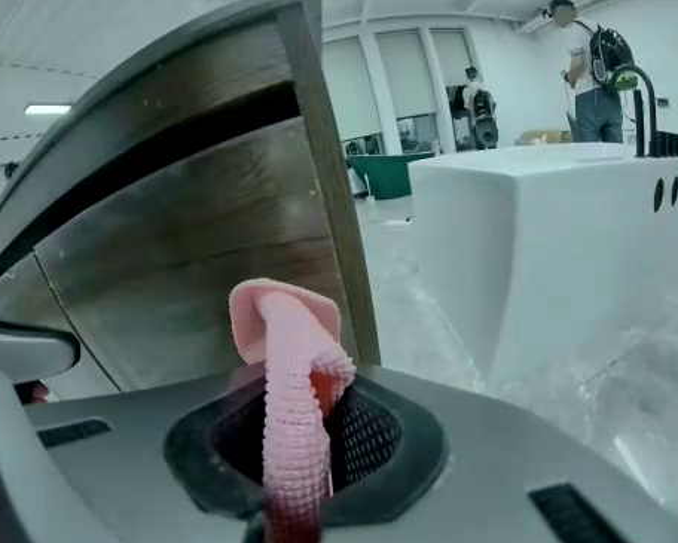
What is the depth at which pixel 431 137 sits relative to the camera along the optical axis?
3310 mm

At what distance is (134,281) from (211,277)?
0.284 ft

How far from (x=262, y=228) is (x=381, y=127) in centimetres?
385.4

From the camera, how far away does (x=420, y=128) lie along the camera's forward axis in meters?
3.240

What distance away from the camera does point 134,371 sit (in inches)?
8.49

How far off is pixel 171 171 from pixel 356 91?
391.9 cm

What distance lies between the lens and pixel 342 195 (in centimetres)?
14.3

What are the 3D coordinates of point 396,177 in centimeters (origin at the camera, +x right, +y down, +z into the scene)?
(75.5, -118.3, 273.1)

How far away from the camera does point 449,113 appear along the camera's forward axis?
9.910ft

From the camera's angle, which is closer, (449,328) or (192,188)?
(192,188)

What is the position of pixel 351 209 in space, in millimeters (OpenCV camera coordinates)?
(9, -42, 148)

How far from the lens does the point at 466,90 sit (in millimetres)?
2678

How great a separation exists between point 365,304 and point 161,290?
180mm

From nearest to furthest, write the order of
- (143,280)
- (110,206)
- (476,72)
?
(110,206), (143,280), (476,72)

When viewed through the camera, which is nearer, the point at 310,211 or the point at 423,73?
the point at 310,211

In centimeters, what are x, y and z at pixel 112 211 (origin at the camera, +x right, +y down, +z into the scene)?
(-19.0, -4.7, 13.1)

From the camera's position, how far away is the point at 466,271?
638 millimetres

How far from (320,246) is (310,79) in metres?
0.111

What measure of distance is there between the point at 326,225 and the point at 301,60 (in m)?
0.110

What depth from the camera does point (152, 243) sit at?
0.147 m

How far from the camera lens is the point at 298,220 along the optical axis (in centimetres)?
15.1

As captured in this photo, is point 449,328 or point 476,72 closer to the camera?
point 449,328

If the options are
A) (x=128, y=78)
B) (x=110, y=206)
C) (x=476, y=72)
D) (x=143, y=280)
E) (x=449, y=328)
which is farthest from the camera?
(x=476, y=72)
